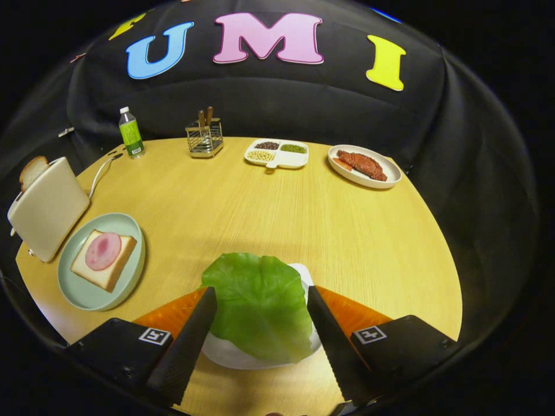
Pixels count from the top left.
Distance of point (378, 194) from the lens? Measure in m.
0.38 meters from the camera.

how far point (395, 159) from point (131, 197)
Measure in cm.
About 91 centimeters apart.

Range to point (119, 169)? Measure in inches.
The camera is 17 inches from point (119, 169).

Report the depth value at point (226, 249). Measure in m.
Close to 0.25 meters.

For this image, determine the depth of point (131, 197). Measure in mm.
Roughly 330 millimeters.

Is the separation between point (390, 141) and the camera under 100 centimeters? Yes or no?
yes

